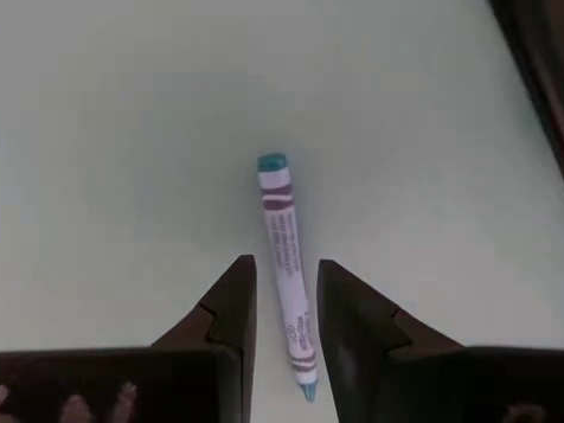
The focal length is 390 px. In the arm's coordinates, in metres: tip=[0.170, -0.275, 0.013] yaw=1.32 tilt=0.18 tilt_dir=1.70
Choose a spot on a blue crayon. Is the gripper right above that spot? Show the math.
Blue crayon: pixel (277, 210)
Where the gripper would land: (277, 255)
Gap right in the image: about -0.001 m
Gap up in the image: about 0.015 m
Image right, in the arm's axes = (cos(yaw), sin(yaw)) = (cos(1.32), sin(1.32)) = (0.248, 0.969)
Image up, in the arm's axes = (-sin(yaw), cos(yaw)) = (-0.969, 0.248)
Move = gap right * image right + gap up * image up = -0.001 * (0.248, 0.969) + 0.015 * (-0.969, 0.248) = (-0.015, 0.003) m
New position = tip + move = (0.170, -0.275) + (-0.015, 0.003) = (0.155, -0.272) m
Length of the move = sqrt((-0.015)^2 + 0.003^2) = 0.015 m
Lined up (within 0.02 m)? 0.015 < 0.02, so yes
